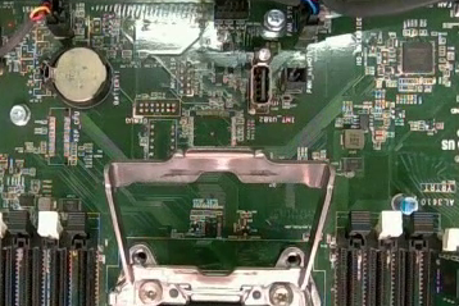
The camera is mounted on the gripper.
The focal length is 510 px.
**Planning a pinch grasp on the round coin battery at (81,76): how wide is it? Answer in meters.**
0.021m.

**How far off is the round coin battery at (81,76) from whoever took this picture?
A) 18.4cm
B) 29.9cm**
A

